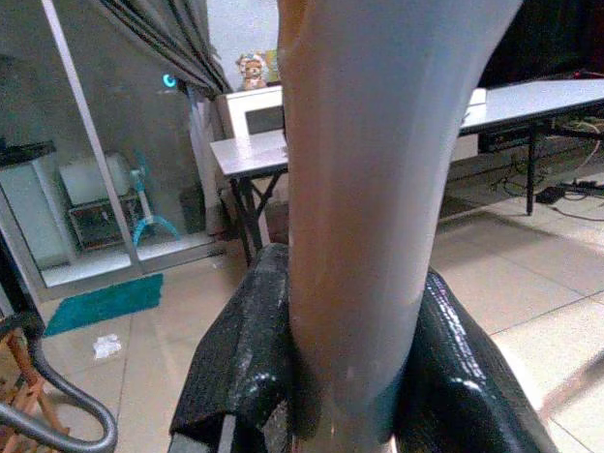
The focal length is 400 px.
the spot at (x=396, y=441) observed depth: 74 mm
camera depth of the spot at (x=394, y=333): 58 mm
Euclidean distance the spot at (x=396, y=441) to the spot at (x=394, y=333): 29 mm
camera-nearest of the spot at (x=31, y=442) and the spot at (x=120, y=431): the spot at (x=31, y=442)
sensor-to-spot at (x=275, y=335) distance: 61 mm
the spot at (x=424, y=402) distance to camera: 61 mm
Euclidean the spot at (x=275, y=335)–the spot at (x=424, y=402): 25 mm
